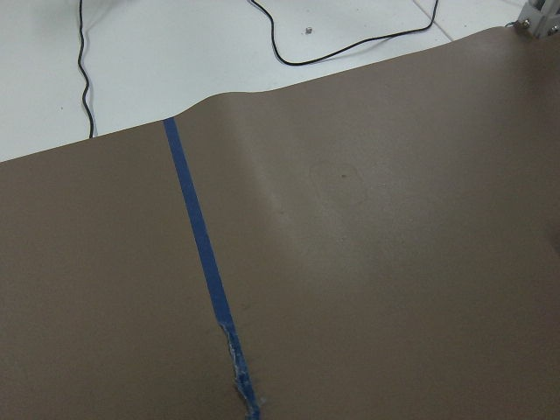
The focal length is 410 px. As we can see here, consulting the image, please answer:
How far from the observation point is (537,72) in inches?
15.12

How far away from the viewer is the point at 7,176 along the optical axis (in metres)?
0.339

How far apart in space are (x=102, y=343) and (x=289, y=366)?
12.0cm

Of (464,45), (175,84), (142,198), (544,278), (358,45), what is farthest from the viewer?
(358,45)

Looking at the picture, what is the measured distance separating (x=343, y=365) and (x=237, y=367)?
0.213 ft

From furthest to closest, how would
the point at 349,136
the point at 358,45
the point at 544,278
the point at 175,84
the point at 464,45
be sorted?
the point at 358,45 > the point at 175,84 > the point at 464,45 > the point at 349,136 > the point at 544,278

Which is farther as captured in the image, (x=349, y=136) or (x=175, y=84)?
(x=175, y=84)

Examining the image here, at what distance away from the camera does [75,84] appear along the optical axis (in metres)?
0.555

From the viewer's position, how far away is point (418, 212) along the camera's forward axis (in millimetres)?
305

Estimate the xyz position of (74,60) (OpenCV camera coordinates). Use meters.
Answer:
(-0.295, -0.218, 0.583)

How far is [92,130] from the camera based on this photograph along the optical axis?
1.657 ft

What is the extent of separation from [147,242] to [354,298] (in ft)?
0.506

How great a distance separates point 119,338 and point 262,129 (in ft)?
0.659

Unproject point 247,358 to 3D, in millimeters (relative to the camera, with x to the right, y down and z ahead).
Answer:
(-21, 91, 253)

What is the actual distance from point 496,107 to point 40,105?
0.538 meters

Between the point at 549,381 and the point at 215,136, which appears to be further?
the point at 215,136

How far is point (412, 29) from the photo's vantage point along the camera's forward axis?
60.1cm

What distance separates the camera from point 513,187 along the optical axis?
1.028 ft

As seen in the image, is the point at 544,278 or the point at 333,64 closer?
the point at 544,278

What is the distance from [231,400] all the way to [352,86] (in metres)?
0.287

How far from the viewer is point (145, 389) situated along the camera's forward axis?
0.245m

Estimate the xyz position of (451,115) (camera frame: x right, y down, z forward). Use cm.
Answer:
(15.1, -8.5, 35.8)

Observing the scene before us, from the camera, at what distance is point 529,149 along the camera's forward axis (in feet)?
1.096
